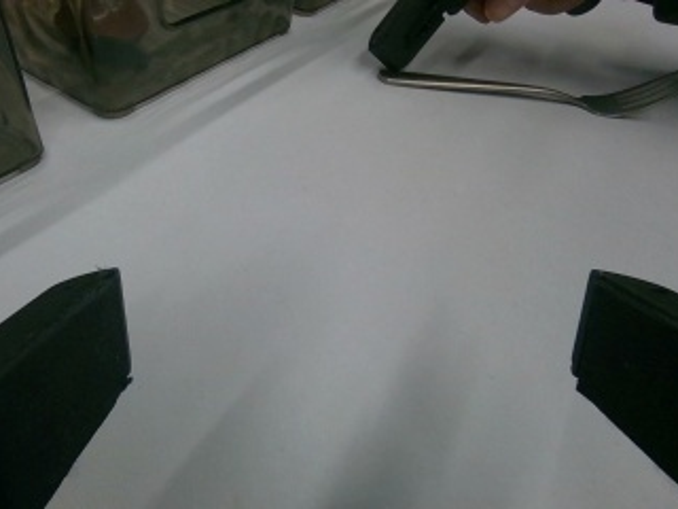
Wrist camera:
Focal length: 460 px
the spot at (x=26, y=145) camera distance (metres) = 0.169
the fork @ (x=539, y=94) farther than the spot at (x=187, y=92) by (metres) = 0.068
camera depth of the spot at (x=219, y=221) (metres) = 0.176
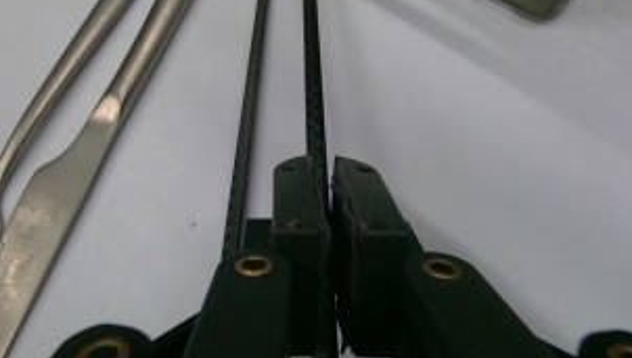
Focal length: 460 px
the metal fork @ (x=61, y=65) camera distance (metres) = 0.164
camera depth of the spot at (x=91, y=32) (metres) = 0.170
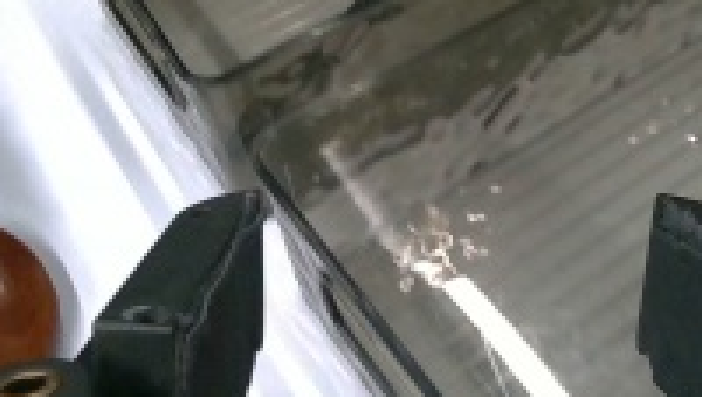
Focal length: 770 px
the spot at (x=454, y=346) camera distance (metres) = 0.248
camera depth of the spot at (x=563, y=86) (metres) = 0.281
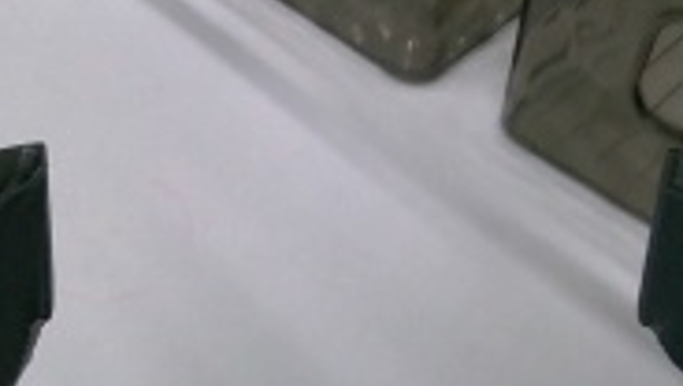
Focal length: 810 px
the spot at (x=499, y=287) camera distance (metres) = 0.191
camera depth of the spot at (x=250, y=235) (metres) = 0.200
